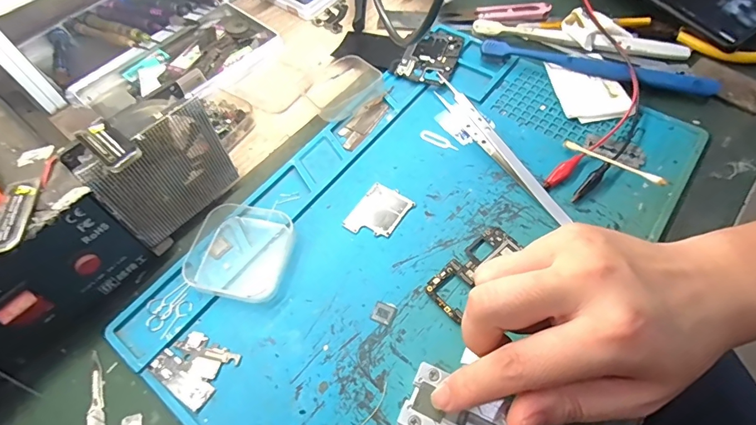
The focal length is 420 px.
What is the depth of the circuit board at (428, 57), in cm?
38.3
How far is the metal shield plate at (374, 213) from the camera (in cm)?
30.0
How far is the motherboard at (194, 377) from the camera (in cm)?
25.2
